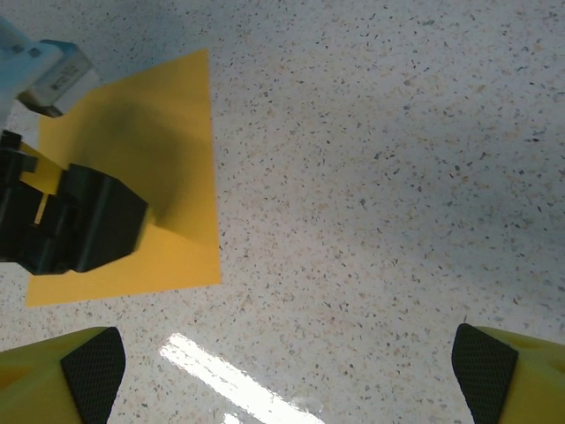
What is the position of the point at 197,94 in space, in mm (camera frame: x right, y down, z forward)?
(-71, -99, 283)

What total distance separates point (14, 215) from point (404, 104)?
0.777 ft

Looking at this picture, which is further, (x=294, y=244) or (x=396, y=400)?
(x=294, y=244)

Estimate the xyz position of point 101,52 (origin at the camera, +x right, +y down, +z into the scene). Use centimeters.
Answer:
(-17.7, -15.9, 33.3)

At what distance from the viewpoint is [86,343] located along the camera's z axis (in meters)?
0.079

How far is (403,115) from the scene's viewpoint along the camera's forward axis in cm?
22.2

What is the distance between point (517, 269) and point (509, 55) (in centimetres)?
12.8

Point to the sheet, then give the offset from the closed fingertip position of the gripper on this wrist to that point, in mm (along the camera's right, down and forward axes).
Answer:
(168, 168), offset (-95, -73, 187)

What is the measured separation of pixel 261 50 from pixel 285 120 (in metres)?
0.066

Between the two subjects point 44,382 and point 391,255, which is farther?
point 391,255

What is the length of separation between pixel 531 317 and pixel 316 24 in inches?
9.30

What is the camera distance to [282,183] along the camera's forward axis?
0.243 meters

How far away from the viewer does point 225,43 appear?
0.283 m

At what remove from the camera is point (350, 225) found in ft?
0.725

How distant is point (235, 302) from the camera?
9.37 inches

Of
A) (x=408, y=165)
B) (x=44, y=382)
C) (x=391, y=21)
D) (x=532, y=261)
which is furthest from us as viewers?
(x=391, y=21)

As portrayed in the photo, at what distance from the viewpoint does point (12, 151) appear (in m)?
0.180

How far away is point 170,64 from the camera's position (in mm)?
300
